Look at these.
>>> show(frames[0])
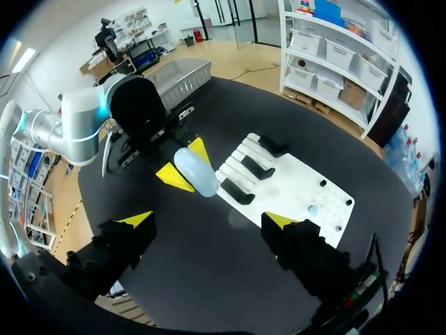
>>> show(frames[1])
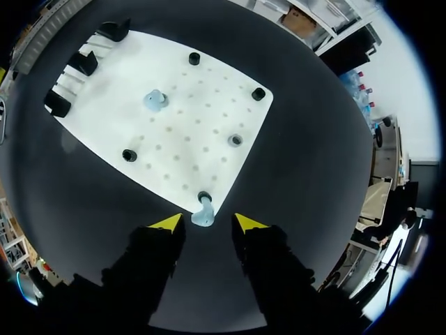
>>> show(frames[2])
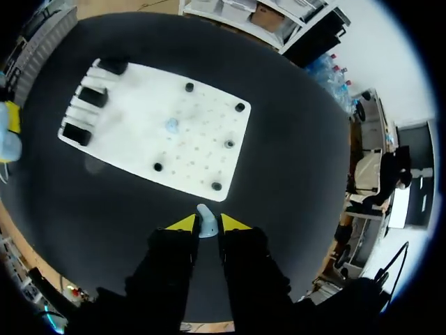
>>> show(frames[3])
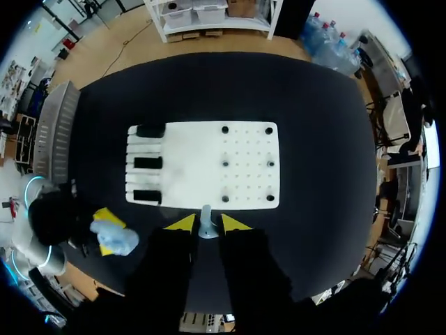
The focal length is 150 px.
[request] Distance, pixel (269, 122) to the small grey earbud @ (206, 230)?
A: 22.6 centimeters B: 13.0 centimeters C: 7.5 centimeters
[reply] A
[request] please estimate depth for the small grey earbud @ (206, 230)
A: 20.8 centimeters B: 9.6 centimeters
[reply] B
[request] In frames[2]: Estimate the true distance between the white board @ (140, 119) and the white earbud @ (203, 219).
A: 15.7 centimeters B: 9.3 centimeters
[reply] A
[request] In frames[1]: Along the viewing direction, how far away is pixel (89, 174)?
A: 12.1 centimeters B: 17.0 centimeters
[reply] A
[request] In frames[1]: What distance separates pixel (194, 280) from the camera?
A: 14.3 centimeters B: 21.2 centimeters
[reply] A
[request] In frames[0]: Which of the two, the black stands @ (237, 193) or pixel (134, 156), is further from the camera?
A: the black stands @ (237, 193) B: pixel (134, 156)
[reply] A
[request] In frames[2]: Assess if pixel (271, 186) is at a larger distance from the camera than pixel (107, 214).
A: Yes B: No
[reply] A
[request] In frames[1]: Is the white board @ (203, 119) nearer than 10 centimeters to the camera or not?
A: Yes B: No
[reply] B
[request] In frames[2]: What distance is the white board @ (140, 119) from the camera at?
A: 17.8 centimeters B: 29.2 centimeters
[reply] A
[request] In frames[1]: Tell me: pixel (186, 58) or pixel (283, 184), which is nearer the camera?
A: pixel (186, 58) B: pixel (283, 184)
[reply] A
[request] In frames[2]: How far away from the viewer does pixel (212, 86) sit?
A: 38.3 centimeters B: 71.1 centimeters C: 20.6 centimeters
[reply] C
